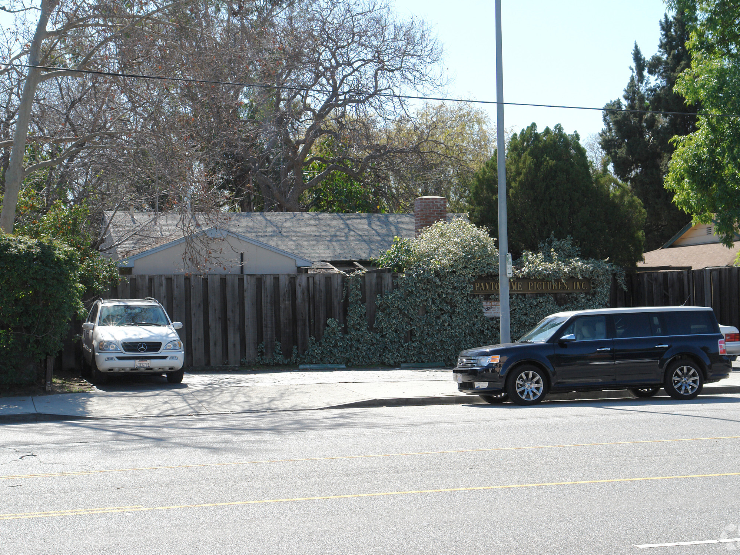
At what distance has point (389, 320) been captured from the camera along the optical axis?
1836 centimetres

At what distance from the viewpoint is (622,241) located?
2094 centimetres

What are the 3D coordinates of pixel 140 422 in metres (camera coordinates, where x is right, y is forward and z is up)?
(-3.56, 10.90, -2.25)

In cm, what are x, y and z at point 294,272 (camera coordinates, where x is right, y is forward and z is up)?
(-218, 2035, 15)

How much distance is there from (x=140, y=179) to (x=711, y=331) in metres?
13.9

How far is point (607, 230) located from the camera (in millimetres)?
20585

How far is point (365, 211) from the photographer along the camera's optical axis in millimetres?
36626

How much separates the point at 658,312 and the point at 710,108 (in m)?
10.0

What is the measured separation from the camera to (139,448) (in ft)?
27.8

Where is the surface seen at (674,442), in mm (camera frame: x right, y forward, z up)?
(3589, 8245, -1942)

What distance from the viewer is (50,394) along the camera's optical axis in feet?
43.1

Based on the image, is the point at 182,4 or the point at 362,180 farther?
the point at 362,180

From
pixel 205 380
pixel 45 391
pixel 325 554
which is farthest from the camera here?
pixel 205 380

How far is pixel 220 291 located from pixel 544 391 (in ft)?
29.0

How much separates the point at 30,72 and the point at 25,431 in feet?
28.9

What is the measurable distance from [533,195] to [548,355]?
942 cm

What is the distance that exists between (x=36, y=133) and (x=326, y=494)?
18491mm

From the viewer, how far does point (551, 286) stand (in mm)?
18827

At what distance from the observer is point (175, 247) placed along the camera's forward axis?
1908 cm

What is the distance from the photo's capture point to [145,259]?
743 inches

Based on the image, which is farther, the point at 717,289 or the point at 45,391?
the point at 717,289

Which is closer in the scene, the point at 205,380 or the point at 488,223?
the point at 205,380

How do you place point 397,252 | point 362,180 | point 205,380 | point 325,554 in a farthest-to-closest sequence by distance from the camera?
1. point 362,180
2. point 397,252
3. point 205,380
4. point 325,554
